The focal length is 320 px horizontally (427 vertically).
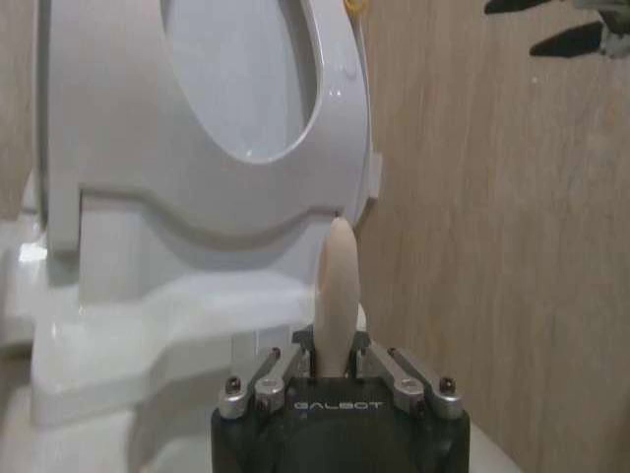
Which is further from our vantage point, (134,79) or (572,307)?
(572,307)

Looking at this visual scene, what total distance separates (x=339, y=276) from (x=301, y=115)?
351 mm

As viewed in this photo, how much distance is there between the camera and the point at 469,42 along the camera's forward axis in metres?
0.668

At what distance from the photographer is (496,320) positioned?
0.592 m

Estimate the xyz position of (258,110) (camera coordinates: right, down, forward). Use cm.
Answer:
(-8.5, -13.7, 45.4)

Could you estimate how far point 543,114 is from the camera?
553 millimetres

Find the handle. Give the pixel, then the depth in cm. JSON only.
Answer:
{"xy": [338, 297], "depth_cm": 16.5}

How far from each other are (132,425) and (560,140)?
665 millimetres

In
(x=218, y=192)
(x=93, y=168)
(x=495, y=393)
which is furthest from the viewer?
(x=495, y=393)

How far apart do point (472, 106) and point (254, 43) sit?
1.499 feet

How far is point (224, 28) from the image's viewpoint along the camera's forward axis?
432mm

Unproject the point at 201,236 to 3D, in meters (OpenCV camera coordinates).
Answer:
(-0.143, -0.003, 0.390)

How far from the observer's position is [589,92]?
505 millimetres

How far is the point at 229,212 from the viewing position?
0.391m

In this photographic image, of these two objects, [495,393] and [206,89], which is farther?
[495,393]

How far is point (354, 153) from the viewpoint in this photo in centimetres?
47.1

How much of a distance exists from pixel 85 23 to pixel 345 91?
29.9cm

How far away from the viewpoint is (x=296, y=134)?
0.483 metres
